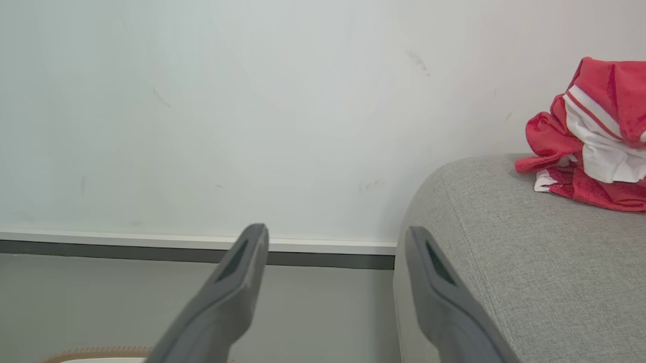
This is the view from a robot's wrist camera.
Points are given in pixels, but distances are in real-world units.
What is the distance between the spot at (30,321) and the spot at (110,292), measured point to point?

About 5.6 inches.

Depth check: is the spot at (438,67) in front of the spot at (30,321) from the camera's point of view?

Yes.

What distance is the spot at (6,52) from the camera at?

About 23.5 inches.

